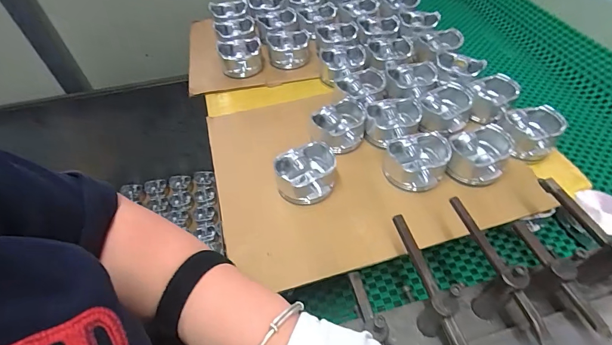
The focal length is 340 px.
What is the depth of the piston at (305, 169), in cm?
45.8
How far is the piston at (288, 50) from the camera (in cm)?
64.8
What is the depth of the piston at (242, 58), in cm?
63.2
